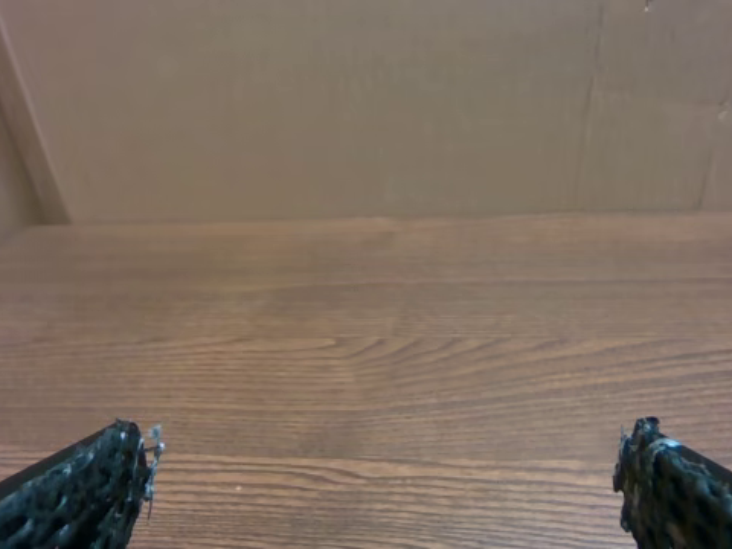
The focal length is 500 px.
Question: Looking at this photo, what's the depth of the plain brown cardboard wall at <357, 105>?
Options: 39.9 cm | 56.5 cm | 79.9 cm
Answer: 56.5 cm

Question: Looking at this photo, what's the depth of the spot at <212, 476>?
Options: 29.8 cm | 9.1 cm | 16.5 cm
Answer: 29.8 cm

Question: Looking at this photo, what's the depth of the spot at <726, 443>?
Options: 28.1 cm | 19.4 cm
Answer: 28.1 cm

